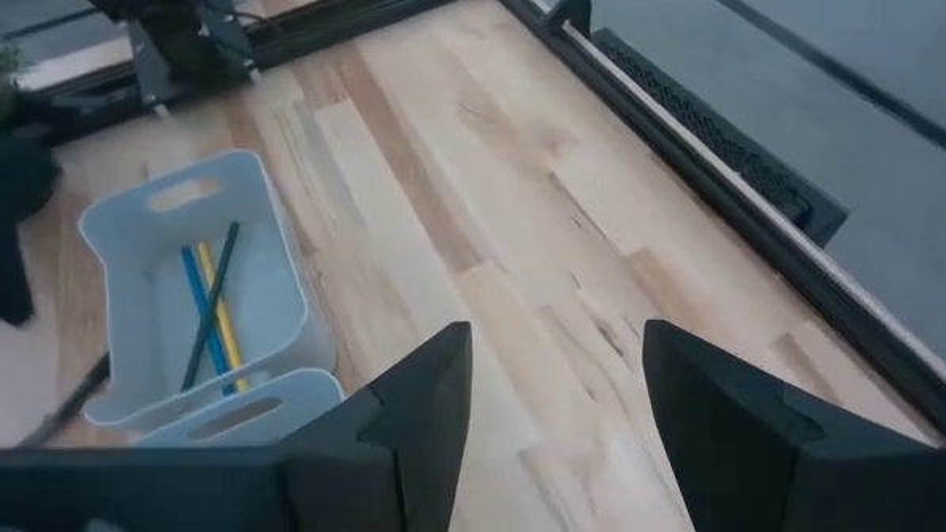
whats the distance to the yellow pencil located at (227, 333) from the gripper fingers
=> Around 37.5 centimetres to the yellow pencil located at (227, 333).
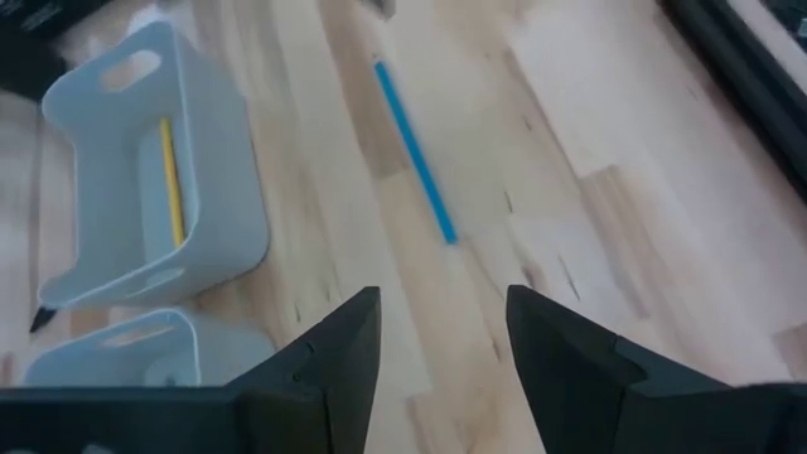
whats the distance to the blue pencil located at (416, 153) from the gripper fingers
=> Around 20.2 centimetres to the blue pencil located at (416, 153).
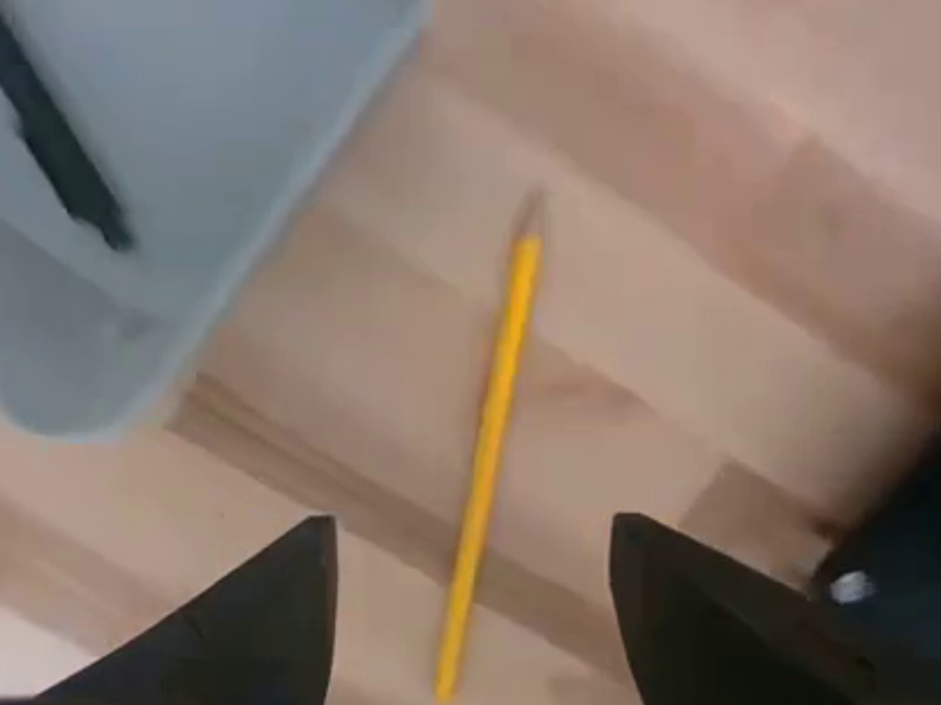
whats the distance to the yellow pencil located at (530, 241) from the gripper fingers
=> Around 12.5 centimetres to the yellow pencil located at (530, 241).
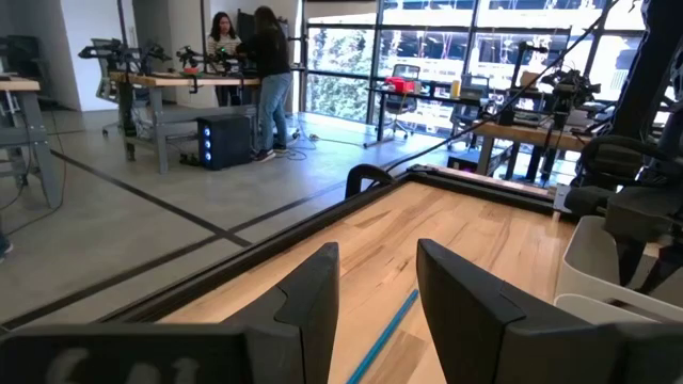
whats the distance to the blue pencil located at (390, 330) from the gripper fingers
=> Around 26.3 centimetres to the blue pencil located at (390, 330).
